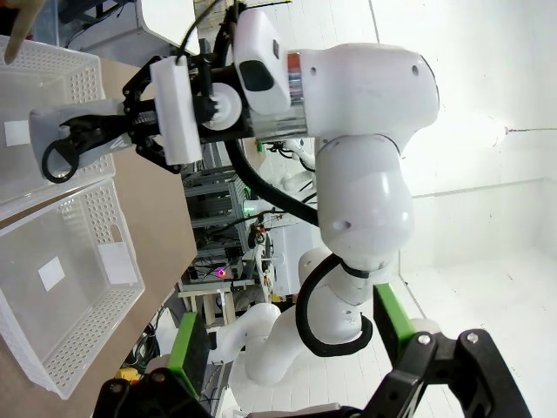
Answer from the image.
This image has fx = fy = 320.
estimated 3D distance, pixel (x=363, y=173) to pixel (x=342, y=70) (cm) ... 9.4
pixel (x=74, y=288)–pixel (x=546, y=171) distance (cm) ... 546.1
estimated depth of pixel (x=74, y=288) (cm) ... 42.7
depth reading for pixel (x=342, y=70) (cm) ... 24.1
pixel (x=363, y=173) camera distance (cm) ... 28.0
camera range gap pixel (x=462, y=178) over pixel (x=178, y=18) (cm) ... 285.0
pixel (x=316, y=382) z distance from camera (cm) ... 262.8
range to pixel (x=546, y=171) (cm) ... 355.8
